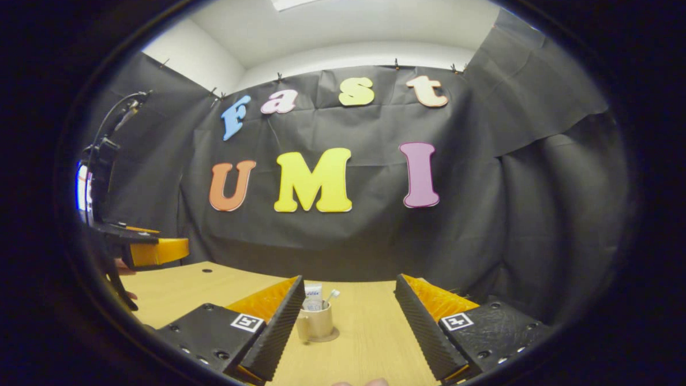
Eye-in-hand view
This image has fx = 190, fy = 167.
Operator: Estimate the distance between the camera and the surface at (282, 165). (in cm)
Robot: Roughly 87.5 cm from the viewpoint.
Operator: Quick sanity check: the surface at (242, 111) more than 50 cm out from the camera? Write 1 for yes and 0 for no.
Robot: 1
Operator: Can you estimate how far the surface at (282, 165) is from the wooden desk seen at (373, 329)? (in cm)
Robot: Close to 84.4 cm.
Operator: distance camera the surface at (220, 151)
(in cm)
Robot: The camera is 103.9 cm from the surface at (220, 151).
Operator: how far between the surface at (316, 95) and the surface at (242, 111)
(in cm)
Robot: It comes to 60.6 cm.
Operator: How much is the distance from the surface at (220, 151) to the surface at (459, 270)? (in cm)
Robot: ~155.4 cm
Operator: What's the additional depth of the surface at (242, 138) compared with the surface at (459, 270)? (in cm)
Robot: Depth difference is 42.5 cm.
